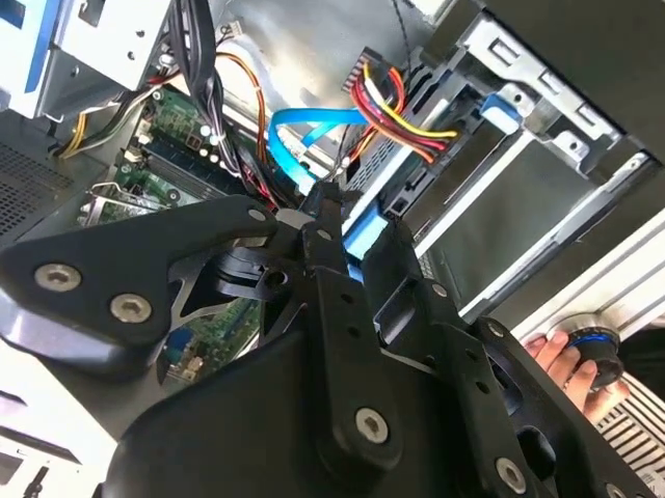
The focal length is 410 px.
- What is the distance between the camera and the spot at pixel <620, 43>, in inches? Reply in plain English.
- Along the camera's viewing axis, the spot at pixel <620, 43> is 5.8 inches out.
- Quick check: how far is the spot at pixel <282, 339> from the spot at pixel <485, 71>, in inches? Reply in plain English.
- A straight line from the spot at pixel <282, 339> to the spot at pixel <485, 71> would be 6.4 inches long.
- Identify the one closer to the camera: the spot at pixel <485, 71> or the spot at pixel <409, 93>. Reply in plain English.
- The spot at pixel <485, 71> and the spot at pixel <409, 93> differ in depth, and the closer of them is the spot at pixel <485, 71>.
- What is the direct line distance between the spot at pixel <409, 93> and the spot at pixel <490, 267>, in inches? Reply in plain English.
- The direct distance between the spot at pixel <409, 93> and the spot at pixel <490, 267> works out to 4.7 inches.
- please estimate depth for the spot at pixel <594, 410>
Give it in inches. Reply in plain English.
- From the lens, the spot at pixel <594, 410> is about 17.1 inches away.
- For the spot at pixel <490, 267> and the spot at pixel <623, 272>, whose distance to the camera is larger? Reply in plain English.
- Of the pair the spot at pixel <490, 267> and the spot at pixel <623, 272>, the one farther out is the spot at pixel <623, 272>.
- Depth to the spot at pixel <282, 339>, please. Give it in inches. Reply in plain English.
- From the viewpoint of this photo, the spot at pixel <282, 339> is 3.2 inches away.
